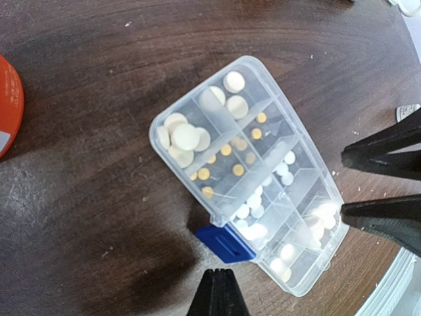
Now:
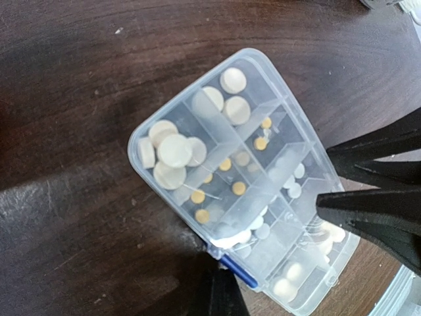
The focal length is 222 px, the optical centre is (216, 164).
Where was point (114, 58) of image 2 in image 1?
[125, 45]
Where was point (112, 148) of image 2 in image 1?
[123, 115]
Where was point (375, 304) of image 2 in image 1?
[376, 285]
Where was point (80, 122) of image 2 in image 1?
[97, 94]
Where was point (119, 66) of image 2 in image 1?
[129, 51]
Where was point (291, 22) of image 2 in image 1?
[274, 15]
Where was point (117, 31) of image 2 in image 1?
[126, 24]
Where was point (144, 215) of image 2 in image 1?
[149, 171]
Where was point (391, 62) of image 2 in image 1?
[376, 49]
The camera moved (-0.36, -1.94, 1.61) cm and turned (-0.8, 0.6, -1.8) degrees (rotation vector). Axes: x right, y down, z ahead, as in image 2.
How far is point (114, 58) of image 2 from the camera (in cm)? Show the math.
Match in image 1: (125, 45)
Lens distortion: too large to triangulate
Depth ≈ 7.6 cm
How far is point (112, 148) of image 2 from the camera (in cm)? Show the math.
Match in image 1: (123, 115)
Lens distortion: too large to triangulate
Depth ≈ 7.8 cm
